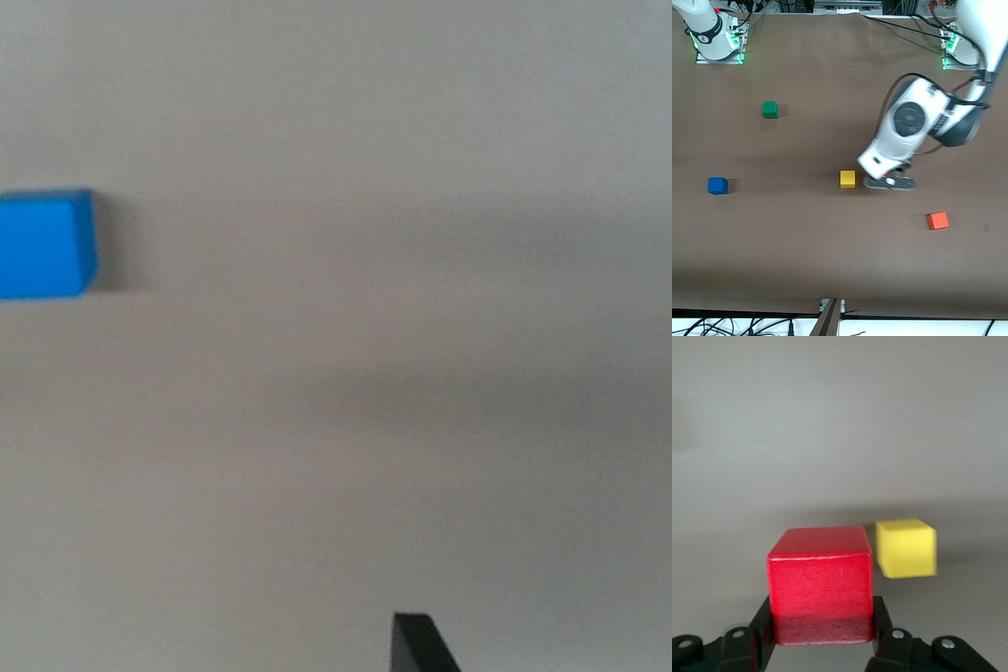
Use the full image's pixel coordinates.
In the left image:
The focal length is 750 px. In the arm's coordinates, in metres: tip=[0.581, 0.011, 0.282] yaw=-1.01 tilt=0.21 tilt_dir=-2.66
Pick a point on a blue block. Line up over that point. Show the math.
Blue block: at (35, 245)
Where the gripper would land: (212, 302)
Gap right in the image ~ -0.085 m
Gap up in the image ~ 0.043 m
Image right, in the arm's axes = (cos(yaw), sin(yaw)) = (cos(-1.01), sin(-1.01)) = (0.532, -0.847)
Image up, in the arm's axes = (-sin(yaw), cos(yaw)) = (0.847, 0.532)
Move = gap right * image right + gap up * image up = -0.085 * (0.532, -0.847) + 0.043 * (0.847, 0.532) = (-0.009, 0.095) m
New position = tip + move = (0.581, 0.011) + (-0.009, 0.095) = (0.572, 0.106) m
Distance to move = sqrt((-0.009)**2 + 0.095**2) = 0.095 m
Already lined up (within 0.02 m)? 0.095 >= 0.02, so no
